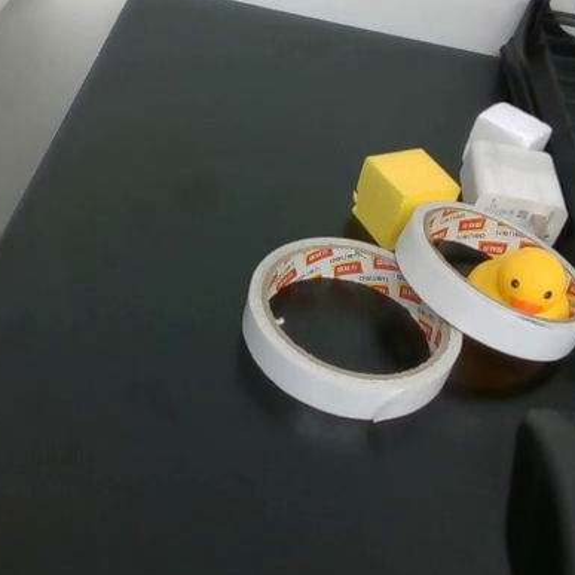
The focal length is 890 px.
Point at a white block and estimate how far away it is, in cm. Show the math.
Position in the image: (508, 180)
Endpoints: (465, 157), (565, 207)
Size in pixels = √((565 − 465)² + (207 − 157)²) = 112 px
Actual size ≈ 6.1 cm
Distance from the camera = focal length × actual size ÷ size in pixels = 890 × 6.1 ÷ 112 = 48.5 cm
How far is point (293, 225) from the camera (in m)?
0.470
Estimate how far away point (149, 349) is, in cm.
38.3
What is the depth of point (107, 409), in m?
0.354
